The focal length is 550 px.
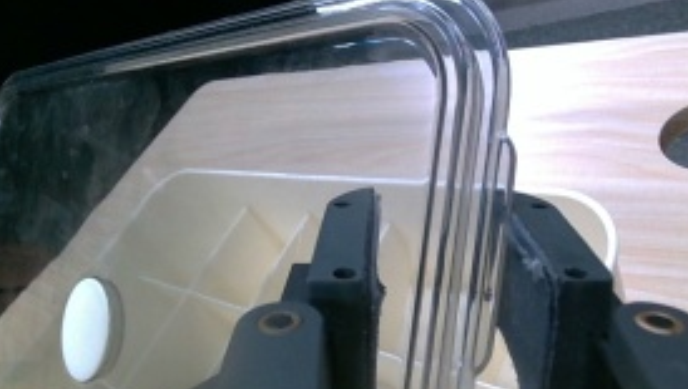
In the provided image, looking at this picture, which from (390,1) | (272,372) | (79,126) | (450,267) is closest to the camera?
(272,372)

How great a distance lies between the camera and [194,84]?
0.22 metres

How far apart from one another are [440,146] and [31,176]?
268mm

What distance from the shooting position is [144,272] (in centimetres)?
27.5

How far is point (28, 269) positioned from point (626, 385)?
324mm

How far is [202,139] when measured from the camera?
229 mm

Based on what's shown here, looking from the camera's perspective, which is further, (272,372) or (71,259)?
(71,259)

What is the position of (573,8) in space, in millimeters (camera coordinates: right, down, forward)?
(639, -516, 1470)

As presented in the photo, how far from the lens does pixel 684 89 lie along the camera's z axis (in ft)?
0.92

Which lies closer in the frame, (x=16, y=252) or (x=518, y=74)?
(x=16, y=252)

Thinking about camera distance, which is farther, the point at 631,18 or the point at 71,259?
the point at 631,18

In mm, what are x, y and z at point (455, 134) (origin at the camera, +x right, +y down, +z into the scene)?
(21, -11, 99)

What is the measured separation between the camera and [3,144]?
0.999 ft

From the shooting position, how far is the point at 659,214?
24.3 cm

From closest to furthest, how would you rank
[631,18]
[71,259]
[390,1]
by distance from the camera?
[390,1] < [71,259] < [631,18]

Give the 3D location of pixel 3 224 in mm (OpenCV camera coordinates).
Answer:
(-180, 16, 303)

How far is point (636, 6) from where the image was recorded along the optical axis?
4.400 ft

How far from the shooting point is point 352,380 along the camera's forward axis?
78 mm

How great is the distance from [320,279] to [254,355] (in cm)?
1.6

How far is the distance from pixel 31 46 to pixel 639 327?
1.32m

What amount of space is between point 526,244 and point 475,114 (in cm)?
2.7

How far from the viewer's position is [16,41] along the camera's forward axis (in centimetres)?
114.5

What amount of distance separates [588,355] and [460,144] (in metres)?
0.04
